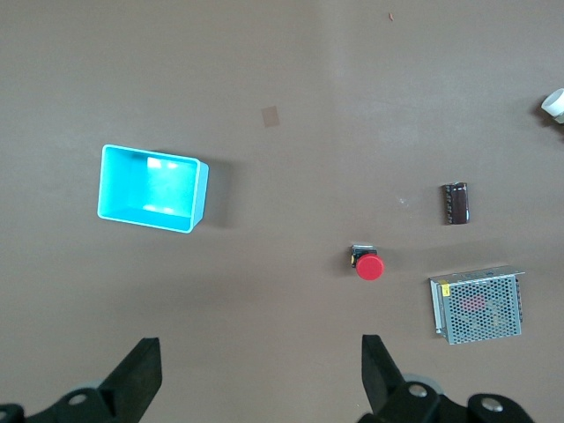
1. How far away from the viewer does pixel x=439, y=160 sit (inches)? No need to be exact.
The camera is 21 inches from pixel x=439, y=160.
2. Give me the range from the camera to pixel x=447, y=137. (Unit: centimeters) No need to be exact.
The depth is 52 centimeters.
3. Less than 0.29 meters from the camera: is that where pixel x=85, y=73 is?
Nope.
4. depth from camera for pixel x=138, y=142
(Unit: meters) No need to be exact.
Roughly 0.55 meters from the viewpoint.
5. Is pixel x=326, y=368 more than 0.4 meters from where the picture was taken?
Yep.
